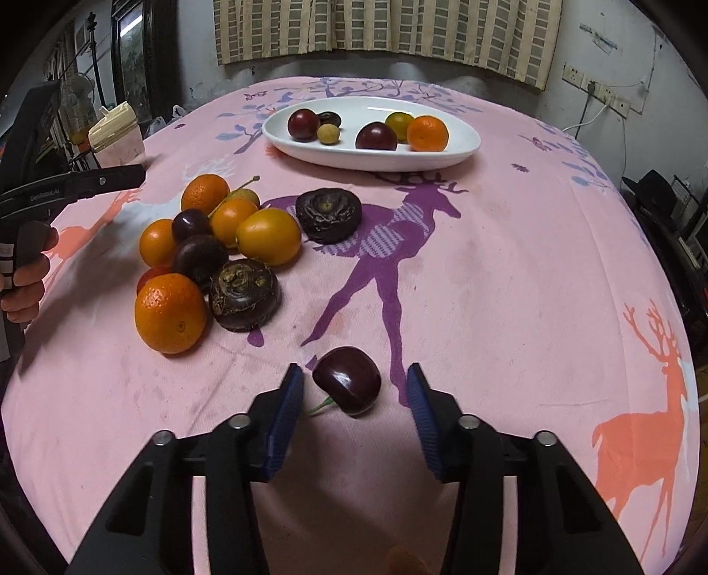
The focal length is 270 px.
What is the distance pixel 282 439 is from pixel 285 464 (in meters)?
0.034

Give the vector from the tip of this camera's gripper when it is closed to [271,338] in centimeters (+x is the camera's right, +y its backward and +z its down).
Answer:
(-4.6, -1.0, -1.7)

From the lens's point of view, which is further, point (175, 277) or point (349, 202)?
point (349, 202)

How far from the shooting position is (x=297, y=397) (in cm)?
10.6

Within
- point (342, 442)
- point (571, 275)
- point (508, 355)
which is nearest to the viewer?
point (342, 442)

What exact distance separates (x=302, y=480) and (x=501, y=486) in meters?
0.082

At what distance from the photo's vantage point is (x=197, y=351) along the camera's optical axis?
131 millimetres

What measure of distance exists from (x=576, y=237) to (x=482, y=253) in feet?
0.409

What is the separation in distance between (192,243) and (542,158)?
0.461 metres

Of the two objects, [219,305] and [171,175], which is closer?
[219,305]

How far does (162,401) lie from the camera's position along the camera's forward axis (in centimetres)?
11.1

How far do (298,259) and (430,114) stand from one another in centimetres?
31.6

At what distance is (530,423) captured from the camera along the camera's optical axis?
0.107 metres

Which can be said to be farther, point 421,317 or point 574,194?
point 574,194

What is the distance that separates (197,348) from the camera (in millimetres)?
132

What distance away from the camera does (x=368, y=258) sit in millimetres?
173

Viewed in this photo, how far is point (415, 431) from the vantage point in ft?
0.363

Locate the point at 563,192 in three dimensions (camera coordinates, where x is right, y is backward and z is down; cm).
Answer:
(25.5, -24.1, -13.4)

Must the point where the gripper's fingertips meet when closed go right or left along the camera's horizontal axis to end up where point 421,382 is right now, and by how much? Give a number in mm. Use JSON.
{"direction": "right", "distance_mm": 24}

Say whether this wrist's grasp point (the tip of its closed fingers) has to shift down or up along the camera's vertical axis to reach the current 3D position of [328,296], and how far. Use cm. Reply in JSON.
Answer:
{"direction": "up", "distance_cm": 4.0}

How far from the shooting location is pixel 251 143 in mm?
293

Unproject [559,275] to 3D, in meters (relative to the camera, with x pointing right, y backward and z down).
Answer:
(0.155, -0.165, -0.020)

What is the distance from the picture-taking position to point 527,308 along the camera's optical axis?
14.9 cm

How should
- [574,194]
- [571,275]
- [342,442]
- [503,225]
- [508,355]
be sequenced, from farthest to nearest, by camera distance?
[574,194] > [503,225] > [571,275] > [508,355] > [342,442]

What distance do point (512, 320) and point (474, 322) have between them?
0.088ft

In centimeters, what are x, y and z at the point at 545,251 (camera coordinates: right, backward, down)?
(15.4, -17.9, -4.1)

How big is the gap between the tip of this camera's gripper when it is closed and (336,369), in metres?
0.023
